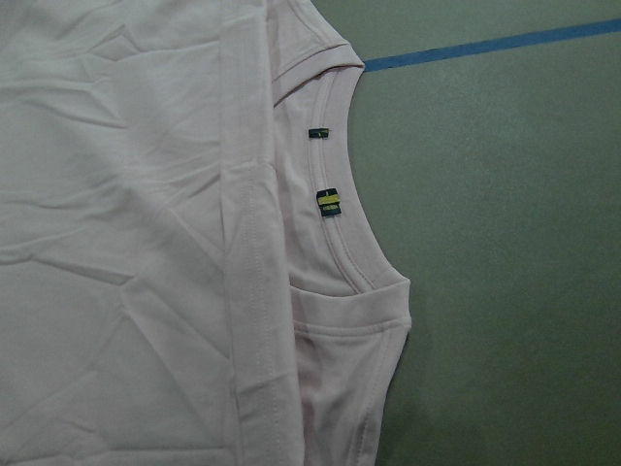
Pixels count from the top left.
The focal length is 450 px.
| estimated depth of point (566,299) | 21 centimetres |
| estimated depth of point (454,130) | 27 centimetres |
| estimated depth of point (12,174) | 31 centimetres |
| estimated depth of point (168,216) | 27 centimetres |
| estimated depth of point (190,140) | 30 centimetres |
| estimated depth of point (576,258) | 22 centimetres |
